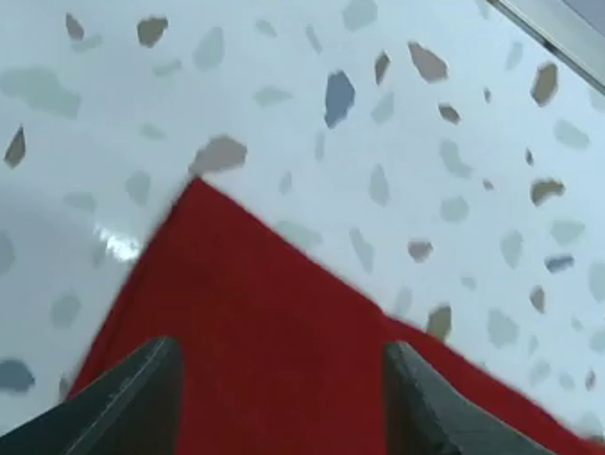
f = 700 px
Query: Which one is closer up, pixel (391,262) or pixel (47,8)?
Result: The nearer to the camera, of pixel (391,262) and pixel (47,8), is pixel (47,8).
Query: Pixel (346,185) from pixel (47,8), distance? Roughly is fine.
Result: The Euclidean distance from pixel (346,185) to pixel (47,8) measures 5 inches.
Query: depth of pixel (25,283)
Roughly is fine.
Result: The range from the camera to pixel (25,283) is 9 inches.
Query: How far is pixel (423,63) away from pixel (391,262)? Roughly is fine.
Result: Between pixel (423,63) and pixel (391,262), the distance is 3 inches.
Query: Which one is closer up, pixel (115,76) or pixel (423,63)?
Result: Looking at pixel (115,76) and pixel (423,63), what sits nearer the lens is pixel (115,76).
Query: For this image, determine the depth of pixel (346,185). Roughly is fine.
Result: The distance from the camera to pixel (346,185) is 11 inches.
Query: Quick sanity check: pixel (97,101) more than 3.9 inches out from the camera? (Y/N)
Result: Y
